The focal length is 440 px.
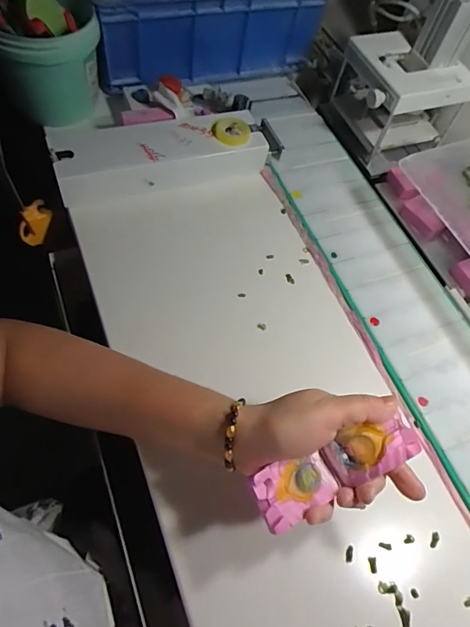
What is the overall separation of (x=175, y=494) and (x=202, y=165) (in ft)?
1.201

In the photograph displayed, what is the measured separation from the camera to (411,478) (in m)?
0.318

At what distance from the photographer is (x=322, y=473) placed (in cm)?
32.8

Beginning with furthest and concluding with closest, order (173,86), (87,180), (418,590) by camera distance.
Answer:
(173,86) → (87,180) → (418,590)

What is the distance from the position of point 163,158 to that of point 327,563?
0.437 m

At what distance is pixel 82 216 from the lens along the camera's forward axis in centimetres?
50.4

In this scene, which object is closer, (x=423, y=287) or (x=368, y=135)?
(x=423, y=287)

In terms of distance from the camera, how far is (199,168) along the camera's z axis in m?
0.528

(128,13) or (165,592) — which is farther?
(128,13)

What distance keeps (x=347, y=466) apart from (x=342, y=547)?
97 mm

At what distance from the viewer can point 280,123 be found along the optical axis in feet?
2.043

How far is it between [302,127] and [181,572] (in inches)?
22.13

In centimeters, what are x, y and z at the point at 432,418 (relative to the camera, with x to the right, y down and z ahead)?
(19.6, 10.4, 43.3)

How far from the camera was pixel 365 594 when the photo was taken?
0.357m

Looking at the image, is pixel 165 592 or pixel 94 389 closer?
pixel 94 389

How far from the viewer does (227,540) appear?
361 mm

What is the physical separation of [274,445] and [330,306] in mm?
223

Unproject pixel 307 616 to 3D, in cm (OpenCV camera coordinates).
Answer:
(5.7, 24.0, 34.6)

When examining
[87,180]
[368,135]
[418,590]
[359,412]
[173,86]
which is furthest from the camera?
[368,135]

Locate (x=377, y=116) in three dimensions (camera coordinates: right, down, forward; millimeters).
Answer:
(198, -272, 605)

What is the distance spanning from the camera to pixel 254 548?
362mm

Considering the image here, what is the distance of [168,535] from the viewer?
0.358 m

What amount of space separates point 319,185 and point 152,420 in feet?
1.265
